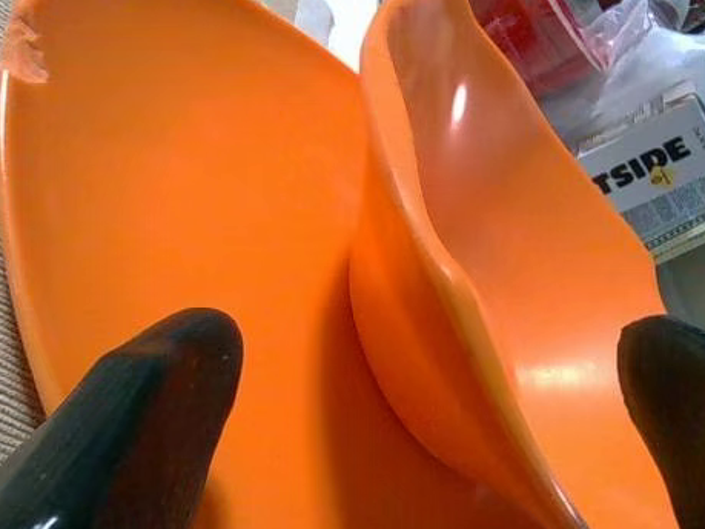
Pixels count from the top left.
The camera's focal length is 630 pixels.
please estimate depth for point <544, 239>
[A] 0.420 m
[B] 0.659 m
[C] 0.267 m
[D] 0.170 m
[C] 0.267 m
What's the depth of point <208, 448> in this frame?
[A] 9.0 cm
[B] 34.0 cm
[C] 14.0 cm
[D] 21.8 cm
[A] 9.0 cm
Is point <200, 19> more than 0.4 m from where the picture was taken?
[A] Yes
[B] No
[B] No
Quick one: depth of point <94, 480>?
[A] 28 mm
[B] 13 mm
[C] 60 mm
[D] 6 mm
[C] 60 mm
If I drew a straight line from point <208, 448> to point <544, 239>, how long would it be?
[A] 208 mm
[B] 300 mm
[A] 208 mm
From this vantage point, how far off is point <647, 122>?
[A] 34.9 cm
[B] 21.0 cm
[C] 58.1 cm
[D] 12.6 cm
[A] 34.9 cm
